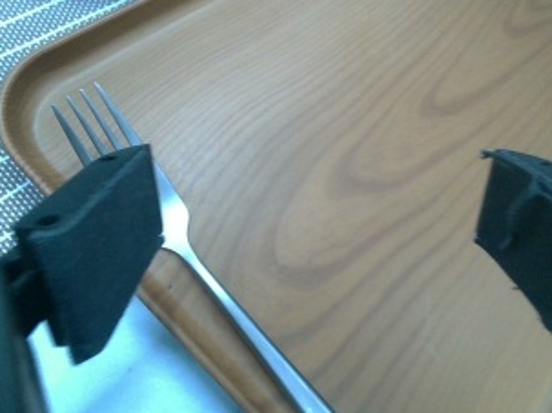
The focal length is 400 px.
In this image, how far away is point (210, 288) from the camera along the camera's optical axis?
6.03 inches

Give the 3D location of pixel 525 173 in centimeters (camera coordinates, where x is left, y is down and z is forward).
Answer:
(-5.0, -0.7, 7.7)

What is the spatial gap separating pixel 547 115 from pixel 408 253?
140 mm

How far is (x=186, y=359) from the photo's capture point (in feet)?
0.49

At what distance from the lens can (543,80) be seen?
0.792 ft

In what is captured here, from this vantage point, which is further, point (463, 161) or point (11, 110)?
point (463, 161)

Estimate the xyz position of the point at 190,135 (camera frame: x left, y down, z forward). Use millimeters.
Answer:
(36, -30, 169)

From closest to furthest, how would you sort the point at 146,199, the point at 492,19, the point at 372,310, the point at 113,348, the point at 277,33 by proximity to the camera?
the point at 146,199, the point at 113,348, the point at 372,310, the point at 277,33, the point at 492,19

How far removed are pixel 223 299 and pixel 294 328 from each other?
3.1cm

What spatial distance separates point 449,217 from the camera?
19.2cm

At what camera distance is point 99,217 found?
0.247 ft

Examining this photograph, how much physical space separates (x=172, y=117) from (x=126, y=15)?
4.8cm

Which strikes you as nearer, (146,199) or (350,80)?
(146,199)

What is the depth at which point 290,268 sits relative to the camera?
16.4cm

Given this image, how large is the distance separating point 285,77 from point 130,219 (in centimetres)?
12.8

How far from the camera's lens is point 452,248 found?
0.617 feet

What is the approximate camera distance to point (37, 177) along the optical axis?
0.458 feet

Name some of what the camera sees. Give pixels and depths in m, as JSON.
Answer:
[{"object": "fork", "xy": [181, 237], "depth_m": 0.156}]
